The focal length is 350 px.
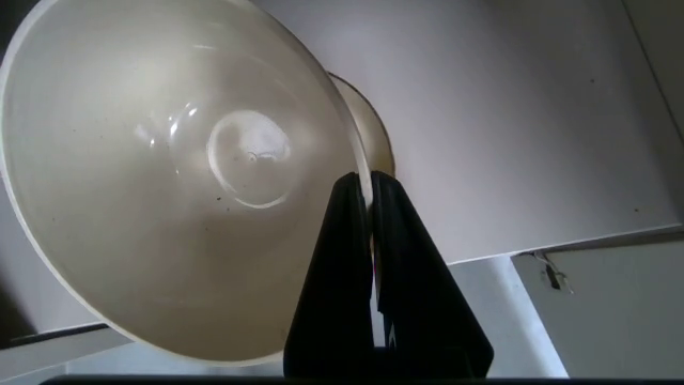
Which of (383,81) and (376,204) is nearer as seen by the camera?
(376,204)

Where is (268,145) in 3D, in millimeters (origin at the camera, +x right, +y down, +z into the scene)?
(-36, -23, 178)

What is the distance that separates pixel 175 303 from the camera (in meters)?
0.17

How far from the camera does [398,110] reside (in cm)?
20.7

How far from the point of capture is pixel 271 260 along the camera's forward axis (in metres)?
0.18

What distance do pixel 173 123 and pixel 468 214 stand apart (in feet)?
0.53

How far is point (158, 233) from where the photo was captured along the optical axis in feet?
0.59

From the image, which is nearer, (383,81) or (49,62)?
(49,62)

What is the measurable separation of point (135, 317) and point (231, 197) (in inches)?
2.78

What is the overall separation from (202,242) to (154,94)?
77mm

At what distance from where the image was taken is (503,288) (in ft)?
1.83

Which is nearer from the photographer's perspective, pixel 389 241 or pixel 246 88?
pixel 389 241

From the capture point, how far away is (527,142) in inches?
7.28

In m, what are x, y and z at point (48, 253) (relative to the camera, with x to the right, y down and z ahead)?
(-0.124, 0.027, 0.148)

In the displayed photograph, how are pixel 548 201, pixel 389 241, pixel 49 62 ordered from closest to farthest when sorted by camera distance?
1. pixel 389 241
2. pixel 49 62
3. pixel 548 201

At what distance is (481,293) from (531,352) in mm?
108

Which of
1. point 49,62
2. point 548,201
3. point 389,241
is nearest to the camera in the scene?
point 389,241

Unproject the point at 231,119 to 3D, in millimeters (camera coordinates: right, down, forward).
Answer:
(-56, -37, 180)

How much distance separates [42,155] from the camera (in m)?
0.15

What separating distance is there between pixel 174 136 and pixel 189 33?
57 mm

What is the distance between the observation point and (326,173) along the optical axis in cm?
16.2

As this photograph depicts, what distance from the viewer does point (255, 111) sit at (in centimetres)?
17.5

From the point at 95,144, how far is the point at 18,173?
3.1 centimetres
